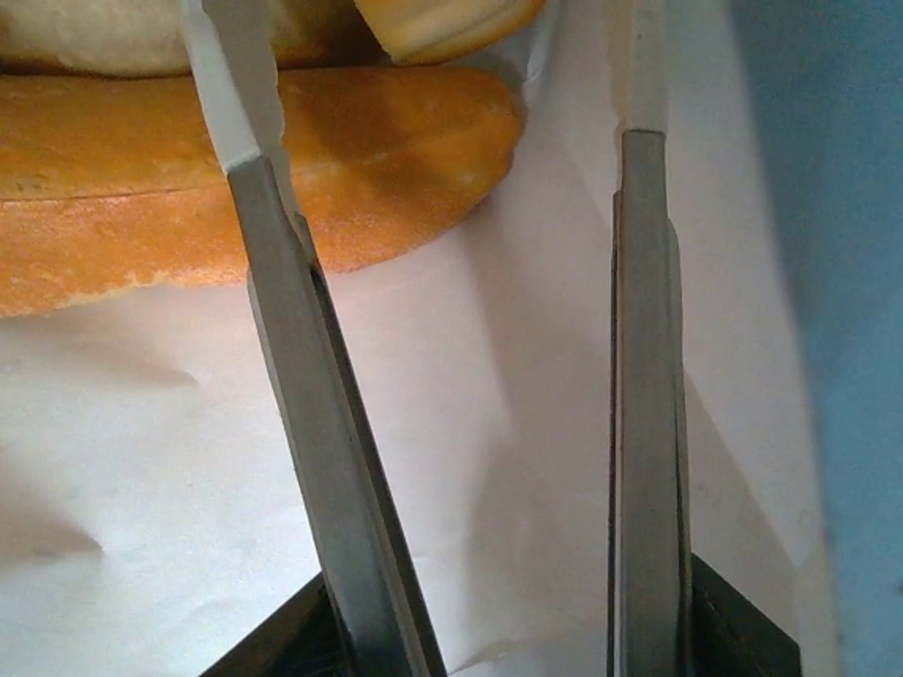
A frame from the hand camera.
**Question:** Figure out if the end effector must move up or down in its own image frame to point at the orange-brown fake bread loaf at x=144, y=175.
**Answer:** Up.

**Question:** What's the camera's distance to the orange-brown fake bread loaf at x=144, y=175? Round it.
**Answer:** Approx. 13 cm.

**Question:** Would the gripper have to move left or right to meet the orange-brown fake bread loaf at x=144, y=175?
**Answer:** Left.

